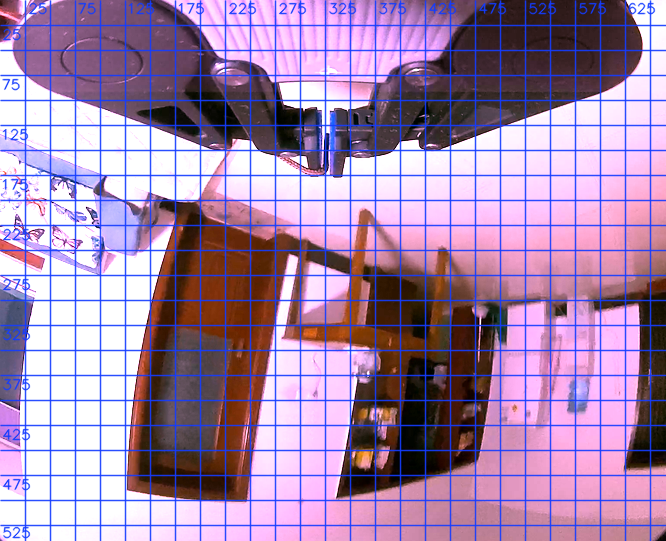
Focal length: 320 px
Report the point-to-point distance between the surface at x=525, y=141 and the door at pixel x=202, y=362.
238 cm
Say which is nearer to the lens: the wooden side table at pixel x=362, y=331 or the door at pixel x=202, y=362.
the wooden side table
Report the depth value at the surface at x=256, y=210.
210 cm
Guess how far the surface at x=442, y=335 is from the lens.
399 cm
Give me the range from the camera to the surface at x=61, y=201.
119 cm
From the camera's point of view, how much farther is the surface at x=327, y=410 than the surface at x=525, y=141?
132 cm
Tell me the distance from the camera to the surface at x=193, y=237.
223 cm
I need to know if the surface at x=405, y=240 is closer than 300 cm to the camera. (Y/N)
Y
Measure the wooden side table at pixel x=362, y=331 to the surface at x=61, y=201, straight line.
177 cm
